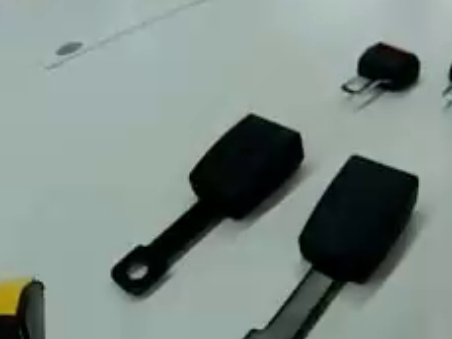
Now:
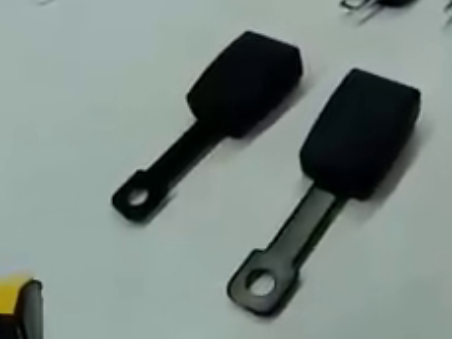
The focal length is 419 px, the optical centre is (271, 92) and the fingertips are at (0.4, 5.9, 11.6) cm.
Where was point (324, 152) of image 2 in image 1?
[323, 237]
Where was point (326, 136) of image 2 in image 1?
[325, 221]
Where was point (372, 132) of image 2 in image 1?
[371, 217]
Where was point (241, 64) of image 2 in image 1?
[244, 147]
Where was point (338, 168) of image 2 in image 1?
[336, 252]
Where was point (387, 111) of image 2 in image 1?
[386, 197]
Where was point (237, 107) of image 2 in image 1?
[239, 189]
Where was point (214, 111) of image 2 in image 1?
[215, 191]
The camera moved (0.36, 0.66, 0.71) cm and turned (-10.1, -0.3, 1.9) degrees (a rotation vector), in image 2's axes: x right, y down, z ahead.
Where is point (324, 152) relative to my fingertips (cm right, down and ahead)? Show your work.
Same point in image 1: (323, 237)
Lens distortion: small
Corrected for the turn = (323, 237) rotated by (10.1, 0.3, -1.9) degrees = (326, 157)
Parallax in y = 157 - 152 = 5 px, too small to triangulate
Depth by eye: about 22.4 cm
Right of the camera = (x - centre x) * depth / focal length = (324 - 271) * 22.4 / 419 = 2.8 cm
Down from the camera = (y - centre y) * depth / focal length = (152 - 92) * 22.4 / 419 = 3.2 cm
Offset = (right, down, depth) - fingertips = (2.8, 3.2, 22.4) - (0.4, 5.9, 11.6) = (2.4, -2.7, 10.8) cm
Between the fingers? no
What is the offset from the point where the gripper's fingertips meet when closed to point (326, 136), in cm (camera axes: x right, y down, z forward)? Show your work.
Same point in image 1: (325, 221)
Lens distortion: small
Corrected for the turn = (325, 221) rotated by (10.1, 0.3, -1.9) degrees = (328, 142)
Parallax in y = 142 - 136 = 6 px, too small to triangulate
Depth by eye: about 22.9 cm
Right of the camera = (x - centre x) * depth / focal length = (326 - 271) * 22.9 / 419 = 3.0 cm
Down from the camera = (y - centre y) * depth / focal length = (136 - 92) * 22.9 / 419 = 2.4 cm
Offset = (right, down, depth) - fingertips = (3.0, 2.4, 22.9) - (0.4, 5.9, 11.6) = (2.6, -3.5, 11.3) cm
Between the fingers? no
